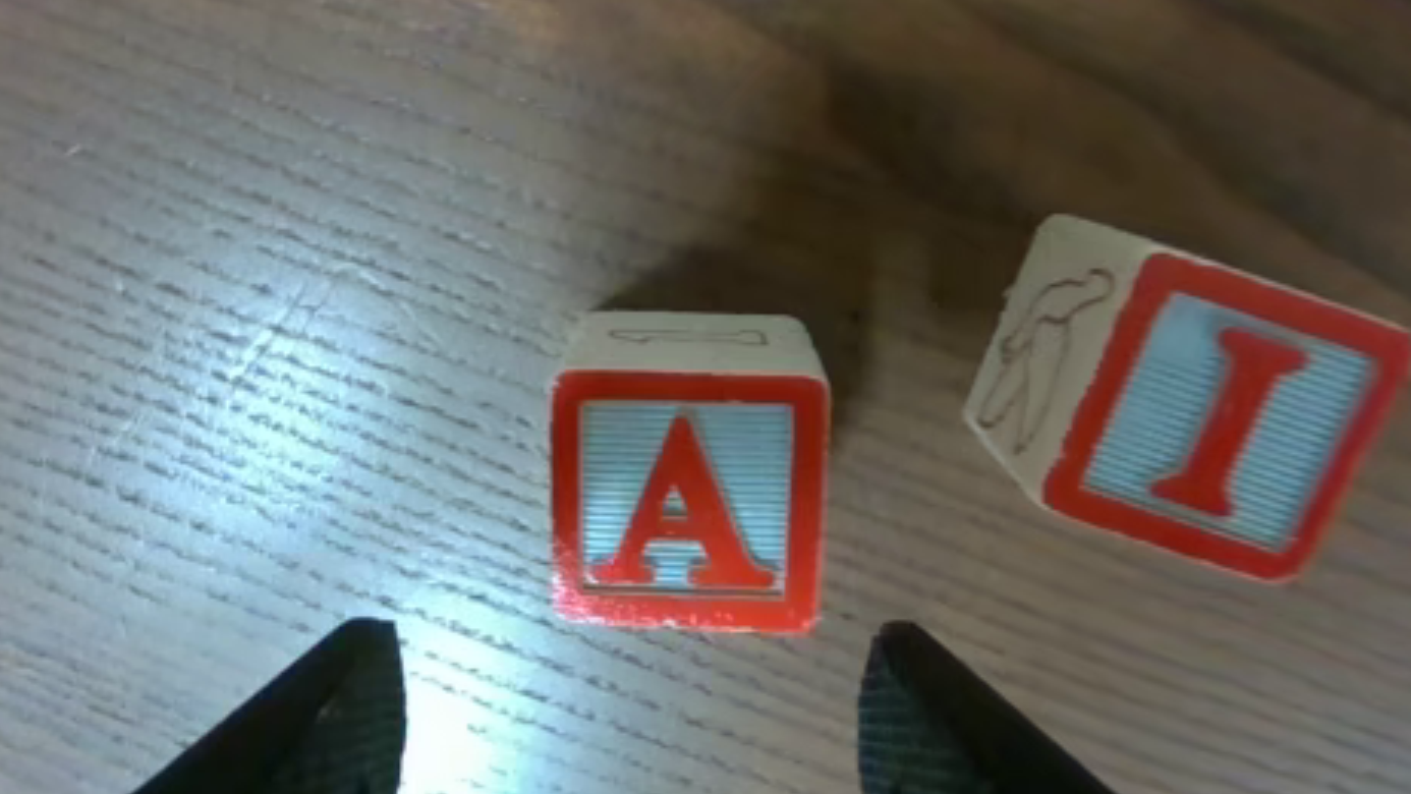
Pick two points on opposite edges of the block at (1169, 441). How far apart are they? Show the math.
Real span: about 2.9 cm
Edge pixels: (1136, 538), (1229, 269)
Span in the image = sqrt((1229 - 1136)^2 + (538 - 269)^2) = 285 px
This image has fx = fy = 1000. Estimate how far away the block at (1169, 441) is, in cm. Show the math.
Distance from the camera = focal length * real span / span in the image = 1000 * 2.9 / 285 = 10.2 cm
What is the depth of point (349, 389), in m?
0.139
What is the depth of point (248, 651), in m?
0.149
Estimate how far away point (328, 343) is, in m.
0.138
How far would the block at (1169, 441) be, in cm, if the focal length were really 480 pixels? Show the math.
Distance from the camera = focal length * real span / span in the image = 480 * 2.9 / 285 = 4.9 cm
